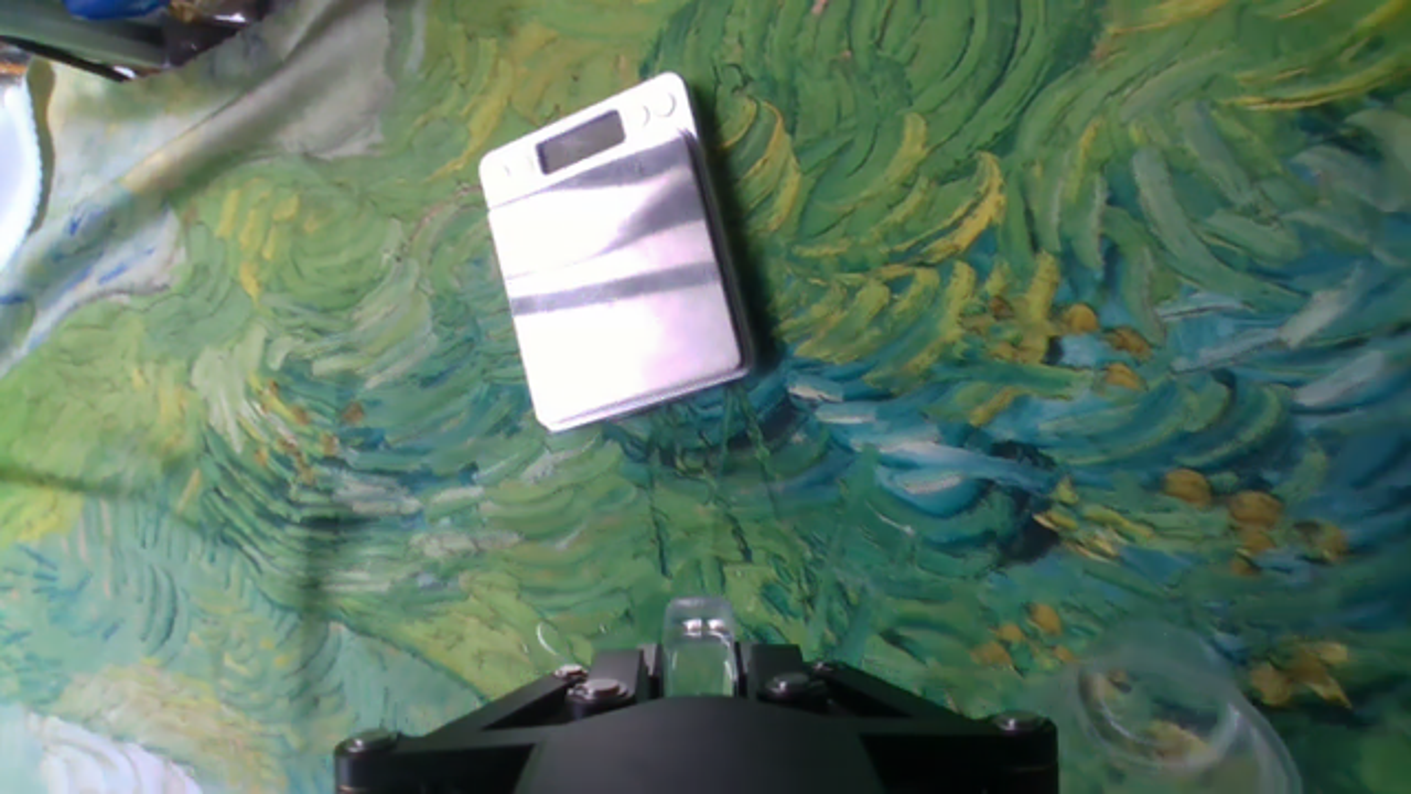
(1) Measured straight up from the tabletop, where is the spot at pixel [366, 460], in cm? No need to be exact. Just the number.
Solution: 0
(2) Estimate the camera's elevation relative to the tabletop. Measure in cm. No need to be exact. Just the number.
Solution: 37
